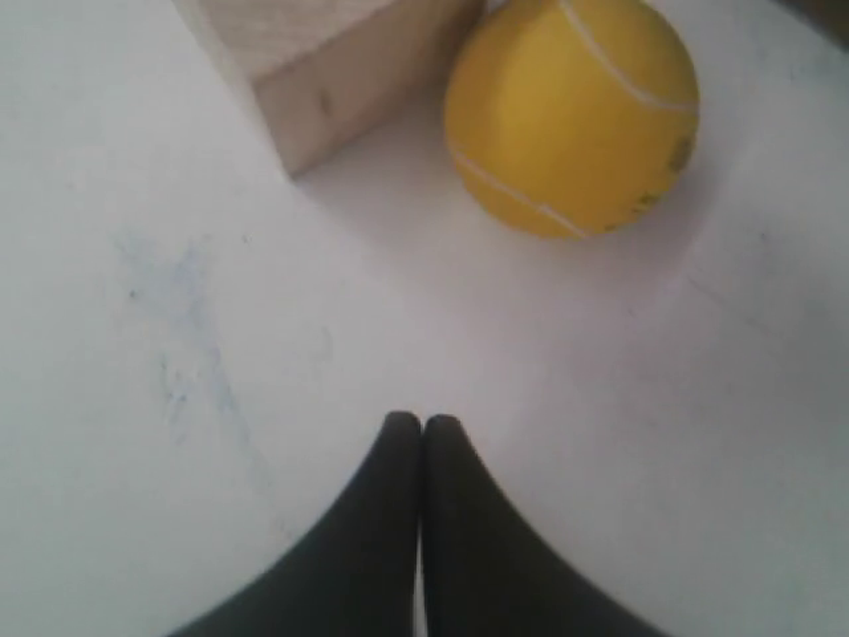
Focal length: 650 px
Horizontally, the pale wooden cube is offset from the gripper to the left.
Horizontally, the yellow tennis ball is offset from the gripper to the right.
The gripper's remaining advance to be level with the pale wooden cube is 0.042 meters.
